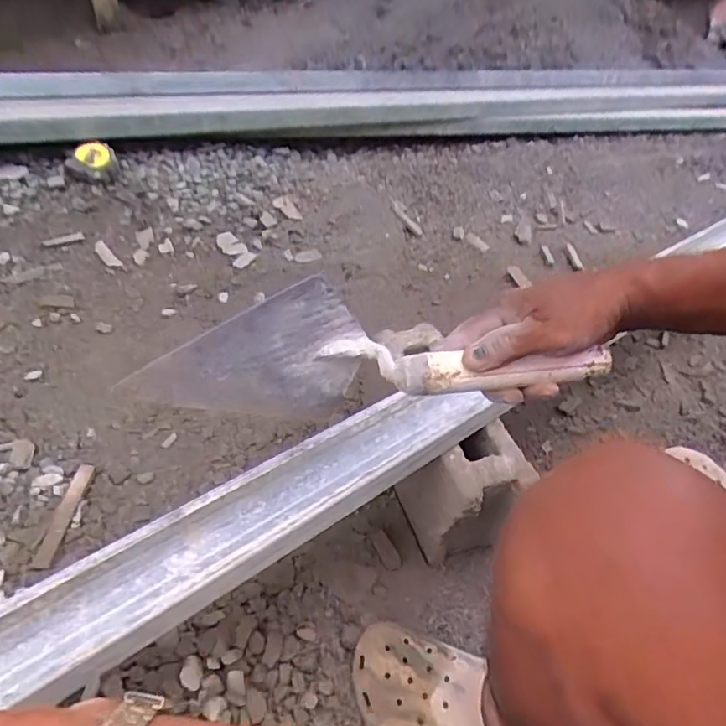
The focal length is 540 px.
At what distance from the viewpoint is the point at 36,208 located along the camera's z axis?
1.059 metres

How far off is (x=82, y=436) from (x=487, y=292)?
0.828 metres

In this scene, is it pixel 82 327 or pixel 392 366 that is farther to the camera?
pixel 82 327

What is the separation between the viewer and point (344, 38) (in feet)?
6.459

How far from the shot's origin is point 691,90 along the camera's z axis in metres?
2.033

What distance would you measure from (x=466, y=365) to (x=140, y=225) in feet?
2.985

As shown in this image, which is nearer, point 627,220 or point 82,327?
point 82,327

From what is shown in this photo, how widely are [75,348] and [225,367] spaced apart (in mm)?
631

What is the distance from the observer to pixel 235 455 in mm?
813

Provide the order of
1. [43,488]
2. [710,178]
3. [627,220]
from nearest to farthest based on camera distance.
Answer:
[43,488] < [627,220] < [710,178]

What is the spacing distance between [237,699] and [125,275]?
0.745 meters

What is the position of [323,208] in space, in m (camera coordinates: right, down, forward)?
(-0.089, -0.345, 1.202)

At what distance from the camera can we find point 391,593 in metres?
0.690

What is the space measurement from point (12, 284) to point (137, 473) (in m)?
0.464

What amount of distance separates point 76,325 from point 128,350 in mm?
98

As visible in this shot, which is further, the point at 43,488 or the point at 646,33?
the point at 646,33

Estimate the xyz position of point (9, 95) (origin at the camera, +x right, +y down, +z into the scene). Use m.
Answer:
(-0.698, -0.527, 1.063)

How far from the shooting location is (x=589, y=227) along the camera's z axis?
1.389 meters

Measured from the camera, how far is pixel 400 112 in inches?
57.01

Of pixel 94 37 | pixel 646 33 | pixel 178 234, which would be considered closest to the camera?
pixel 178 234

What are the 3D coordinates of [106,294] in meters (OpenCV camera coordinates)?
(-0.467, -0.124, 0.978)

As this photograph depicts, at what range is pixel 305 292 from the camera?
1.318ft

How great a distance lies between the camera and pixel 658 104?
1.934 m
